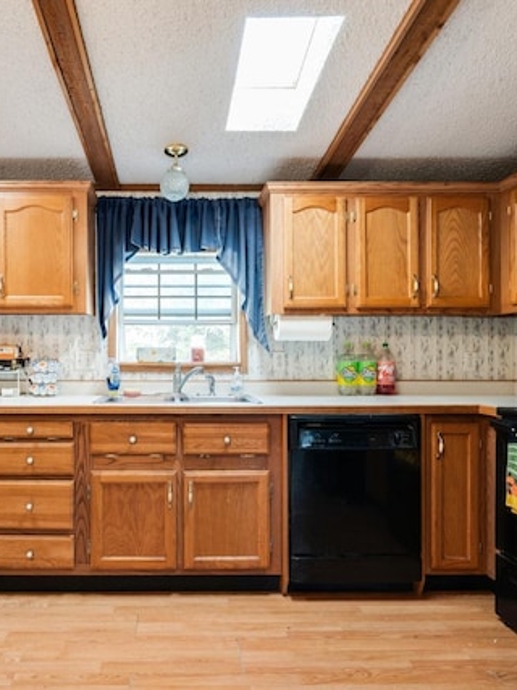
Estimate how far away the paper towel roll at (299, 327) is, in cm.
310.7
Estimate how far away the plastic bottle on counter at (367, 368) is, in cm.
321.7
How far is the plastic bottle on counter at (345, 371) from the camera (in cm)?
323.2
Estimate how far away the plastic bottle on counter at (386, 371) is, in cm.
324.4
